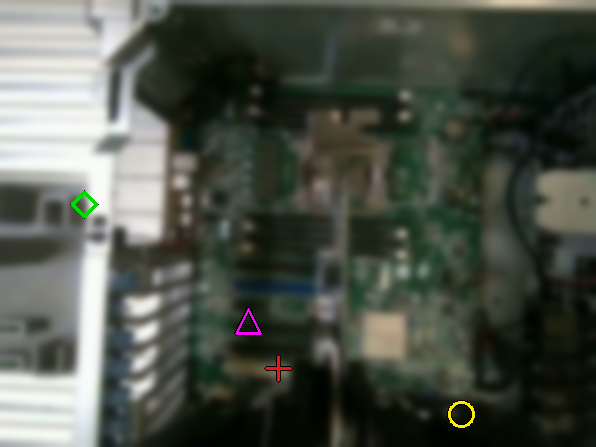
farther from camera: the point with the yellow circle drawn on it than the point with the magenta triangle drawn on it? no
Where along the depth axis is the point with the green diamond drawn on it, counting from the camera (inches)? 15.4
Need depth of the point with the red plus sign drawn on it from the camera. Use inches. 14.3
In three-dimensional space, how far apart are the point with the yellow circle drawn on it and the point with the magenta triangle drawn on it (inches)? 11.7
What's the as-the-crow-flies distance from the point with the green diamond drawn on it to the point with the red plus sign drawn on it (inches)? 10.3
